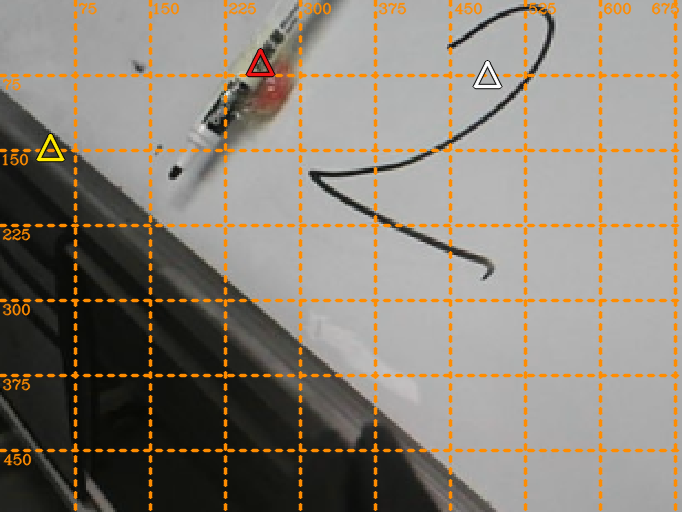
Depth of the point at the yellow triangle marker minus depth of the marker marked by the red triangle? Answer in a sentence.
It's 9cm deeper.
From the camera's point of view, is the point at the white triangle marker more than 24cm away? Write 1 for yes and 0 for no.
1
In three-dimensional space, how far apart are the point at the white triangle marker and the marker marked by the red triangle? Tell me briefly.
About 11cm, straight-line.
